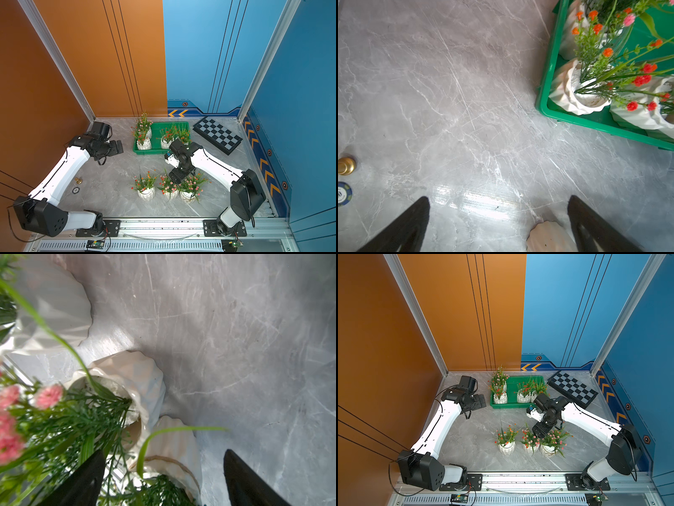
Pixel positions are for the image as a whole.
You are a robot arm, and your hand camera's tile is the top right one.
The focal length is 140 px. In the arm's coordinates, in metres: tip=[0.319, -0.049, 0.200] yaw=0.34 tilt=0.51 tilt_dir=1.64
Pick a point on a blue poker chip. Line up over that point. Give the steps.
Blue poker chip: pixel (338, 194)
Going straight down, the gripper lands at: (486, 152)
Offset right in the picture ~ -0.257 m
Offset up in the picture ~ -0.060 m
Picture right, in the arm's axes = (cos(yaw), sin(yaw)) = (cos(0.34), sin(0.34)) = (0.943, 0.333)
Picture up, in the arm's axes = (-sin(yaw), cos(yaw)) = (-0.333, 0.943)
Move = offset right * picture right + offset up * picture up = -0.257 * (0.943, 0.333) + (-0.060) * (-0.333, 0.943) = (-0.222, -0.142) m
Target = tip + move = (0.319, -0.049) + (-0.222, -0.142) = (0.097, -0.191) m
Length of the move = sqrt((-0.222)**2 + (-0.142)**2) = 0.264 m
Lined up already (within 0.02 m)? 0.264 >= 0.02, so no
